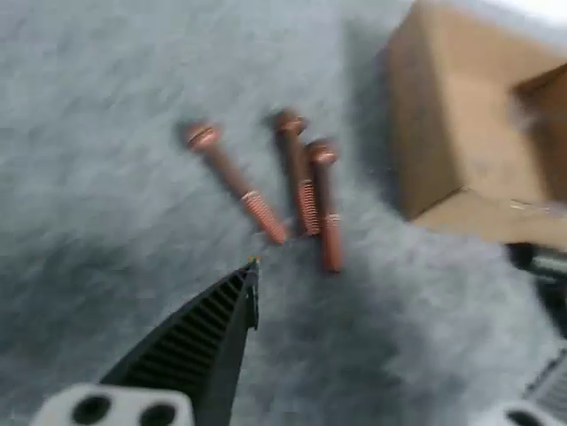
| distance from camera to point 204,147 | 0.21 meters |
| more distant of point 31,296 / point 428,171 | point 428,171 |
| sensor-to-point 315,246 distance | 0.22 meters |
